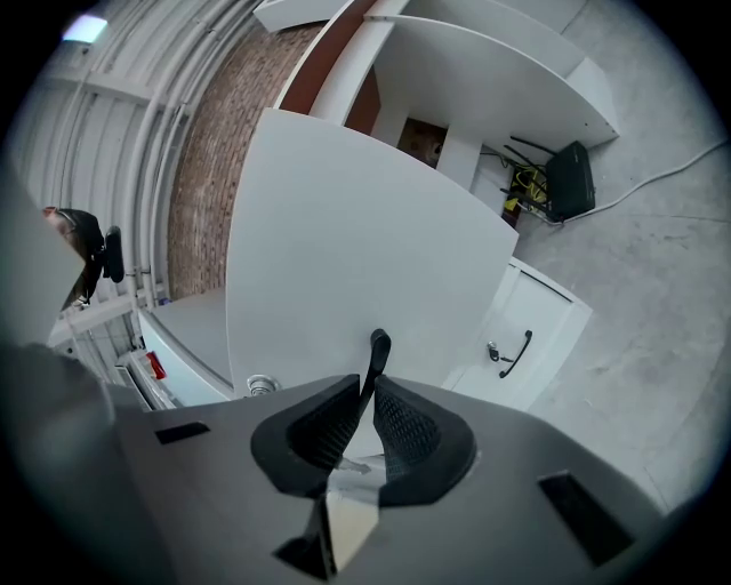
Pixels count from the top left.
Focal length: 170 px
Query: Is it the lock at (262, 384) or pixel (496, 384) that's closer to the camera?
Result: lock at (262, 384)
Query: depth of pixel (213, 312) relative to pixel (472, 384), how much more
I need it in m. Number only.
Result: 0.388
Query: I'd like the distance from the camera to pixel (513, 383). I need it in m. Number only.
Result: 0.299
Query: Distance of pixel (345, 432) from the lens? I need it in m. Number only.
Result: 0.081
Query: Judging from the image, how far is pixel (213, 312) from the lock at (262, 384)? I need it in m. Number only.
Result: 0.930
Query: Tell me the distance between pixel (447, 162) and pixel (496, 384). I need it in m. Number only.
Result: 0.739
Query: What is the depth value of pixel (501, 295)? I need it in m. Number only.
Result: 0.263
